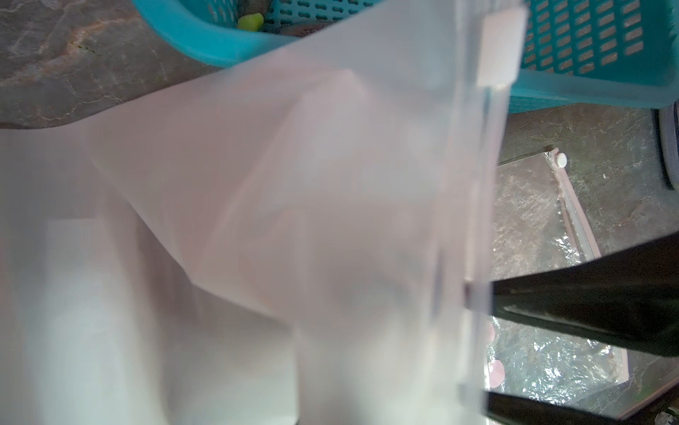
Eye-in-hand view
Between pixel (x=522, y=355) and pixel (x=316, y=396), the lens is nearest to pixel (x=316, y=396).
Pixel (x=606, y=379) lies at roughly 29.2 centimetres from the camera.
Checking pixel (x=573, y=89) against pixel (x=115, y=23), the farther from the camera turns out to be pixel (x=115, y=23).
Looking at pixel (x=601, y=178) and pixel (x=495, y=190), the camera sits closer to pixel (x=495, y=190).
